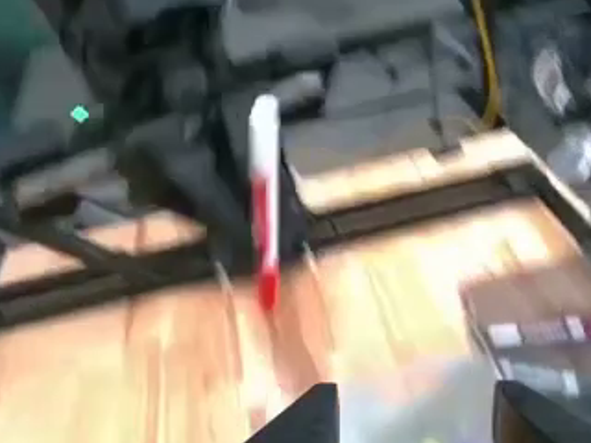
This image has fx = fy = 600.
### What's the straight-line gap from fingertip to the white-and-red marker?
About 22.7 cm

